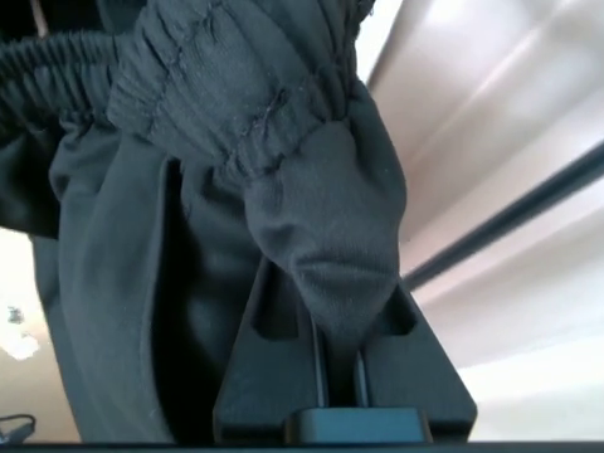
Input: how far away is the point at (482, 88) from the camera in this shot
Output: 55.7 centimeters
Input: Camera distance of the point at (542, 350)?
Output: 60.6 centimeters
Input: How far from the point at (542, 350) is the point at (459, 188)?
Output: 27.1 centimeters
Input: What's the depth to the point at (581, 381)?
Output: 59.1 centimeters
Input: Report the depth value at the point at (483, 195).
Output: 56.7 centimeters
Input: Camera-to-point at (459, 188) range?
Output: 60.3 centimeters
